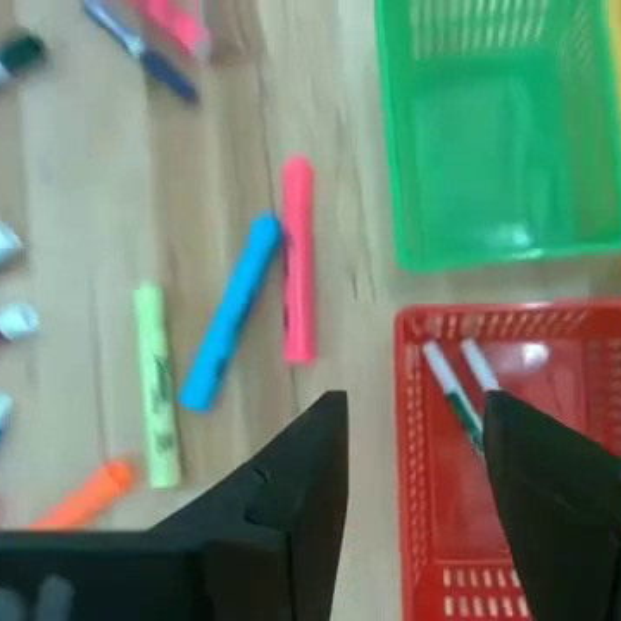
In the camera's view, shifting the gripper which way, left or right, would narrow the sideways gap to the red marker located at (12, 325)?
Left.
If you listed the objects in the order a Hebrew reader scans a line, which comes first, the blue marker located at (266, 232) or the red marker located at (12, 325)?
The blue marker.
